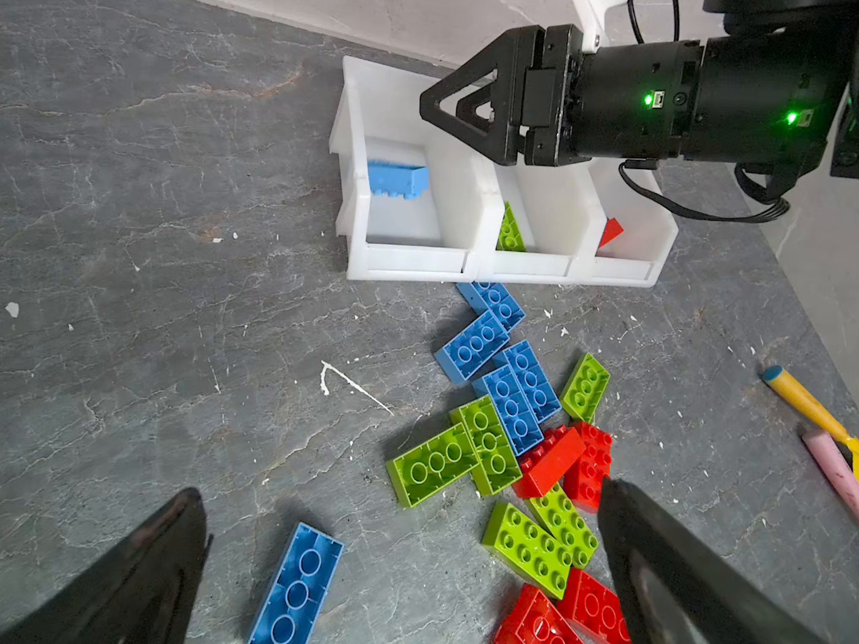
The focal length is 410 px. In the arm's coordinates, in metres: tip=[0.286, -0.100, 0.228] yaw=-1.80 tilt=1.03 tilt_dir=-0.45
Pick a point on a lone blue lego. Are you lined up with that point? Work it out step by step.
Lone blue lego: pixel (294, 594)
Where the gripper would land if it went straight down: (297, 528)
Error right in the image: about 0.004 m
Error up in the image: about -0.033 m
Image right, in the arm's axes = (cos(yaw), sin(yaw)) = (cos(-1.80), sin(-1.80)) = (-0.227, -0.974)
Image up, in the arm's axes = (-sin(yaw), cos(yaw)) = (0.974, -0.227)
Move = error right * image right + error up * image up = 0.004 * (-0.227, -0.974) + (-0.033) * (0.974, -0.227) = (-0.033, 0.004) m
Target = tip + move = (0.286, -0.100) + (-0.033, 0.004) = (0.253, -0.096) m
Length of the move = sqrt((-0.033)^2 + 0.004^2) = 0.033 m
Lined up (within 0.02 m)? 0.033 >= 0.02, so no
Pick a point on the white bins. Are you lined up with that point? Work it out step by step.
White bins: pixel (411, 260)
Where the gripper would land if it went straight down: (297, 528)
Error right in the image: about 0.067 m
Error up in the image: about 0.183 m
Image right, in the arm's axes = (cos(yaw), sin(yaw)) = (cos(-1.80), sin(-1.80)) = (-0.227, -0.974)
Image up, in the arm's axes = (-sin(yaw), cos(yaw)) = (0.974, -0.227)
Move = error right * image right + error up * image up = 0.067 * (-0.227, -0.974) + 0.183 * (0.974, -0.227) = (0.163, -0.107) m
Target = tip + move = (0.286, -0.100) + (0.163, -0.107) = (0.449, -0.207) m
Length of the move = sqrt(0.163^2 + (-0.107)^2) = 0.195 m
Lined up (within 0.02 m)? 0.195 >= 0.02, so no
